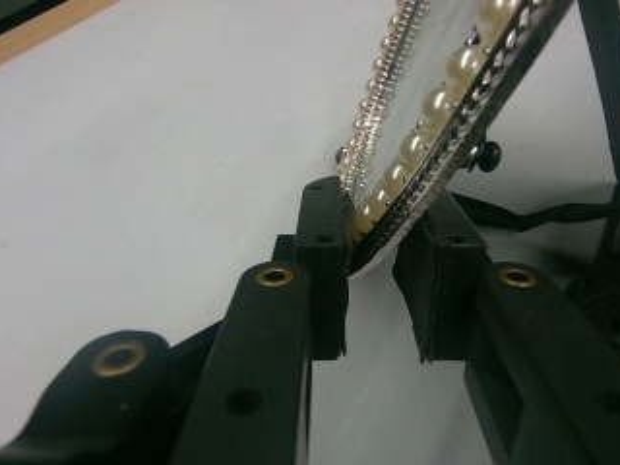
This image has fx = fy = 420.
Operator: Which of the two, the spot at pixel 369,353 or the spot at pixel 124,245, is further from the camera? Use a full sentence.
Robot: Of the two, the spot at pixel 369,353 and the spot at pixel 124,245, the farther is the spot at pixel 124,245.
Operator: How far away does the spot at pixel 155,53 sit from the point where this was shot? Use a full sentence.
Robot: From the viewpoint of this photo, the spot at pixel 155,53 is 279 millimetres away.
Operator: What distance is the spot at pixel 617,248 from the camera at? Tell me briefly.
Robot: The spot at pixel 617,248 sits 144 millimetres from the camera.
